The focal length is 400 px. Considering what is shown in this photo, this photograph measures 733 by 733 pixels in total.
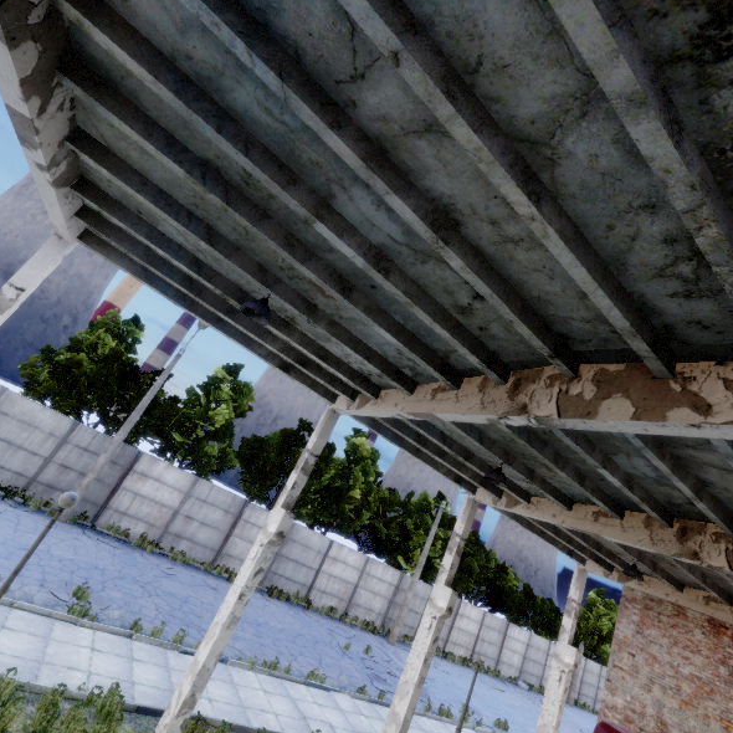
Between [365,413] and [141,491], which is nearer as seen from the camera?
[365,413]

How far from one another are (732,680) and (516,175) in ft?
56.2

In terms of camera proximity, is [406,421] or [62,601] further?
[62,601]

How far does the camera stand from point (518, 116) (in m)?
2.88

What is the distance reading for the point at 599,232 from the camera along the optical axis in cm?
342

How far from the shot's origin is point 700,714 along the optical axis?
39.5 feet

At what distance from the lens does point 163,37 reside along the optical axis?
3759 mm

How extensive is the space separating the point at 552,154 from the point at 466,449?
8.35m

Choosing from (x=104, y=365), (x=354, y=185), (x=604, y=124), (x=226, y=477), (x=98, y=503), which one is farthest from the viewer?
(x=226, y=477)

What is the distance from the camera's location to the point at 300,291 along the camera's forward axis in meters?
6.85

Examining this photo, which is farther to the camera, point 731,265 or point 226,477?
point 226,477

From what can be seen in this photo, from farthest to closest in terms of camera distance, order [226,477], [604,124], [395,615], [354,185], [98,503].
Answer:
1. [226,477]
2. [395,615]
3. [98,503]
4. [354,185]
5. [604,124]

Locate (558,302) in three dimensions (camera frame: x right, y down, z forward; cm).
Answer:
(222, -74, 452)

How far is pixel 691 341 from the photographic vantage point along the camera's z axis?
402 cm

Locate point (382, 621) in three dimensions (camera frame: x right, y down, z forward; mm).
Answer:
(1055, 16534, 26166)

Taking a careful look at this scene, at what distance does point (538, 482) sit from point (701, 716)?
9.91 meters

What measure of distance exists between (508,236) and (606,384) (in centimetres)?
230

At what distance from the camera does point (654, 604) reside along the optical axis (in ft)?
46.8

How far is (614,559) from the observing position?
1349cm

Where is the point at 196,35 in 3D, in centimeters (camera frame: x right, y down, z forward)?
(-154, -303, 360)

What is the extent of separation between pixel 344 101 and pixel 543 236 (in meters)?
2.15

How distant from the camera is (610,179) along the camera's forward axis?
296 cm

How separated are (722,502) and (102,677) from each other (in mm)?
13451
